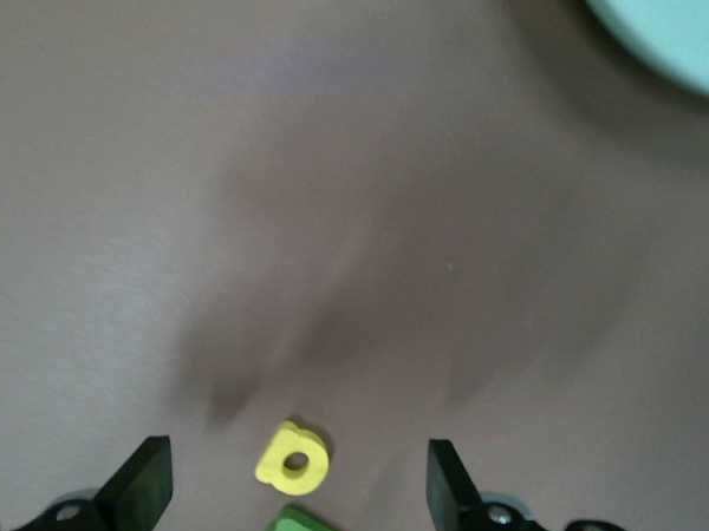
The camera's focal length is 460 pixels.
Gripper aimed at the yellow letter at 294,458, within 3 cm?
Yes.
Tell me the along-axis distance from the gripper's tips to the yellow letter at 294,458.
0.7 in.
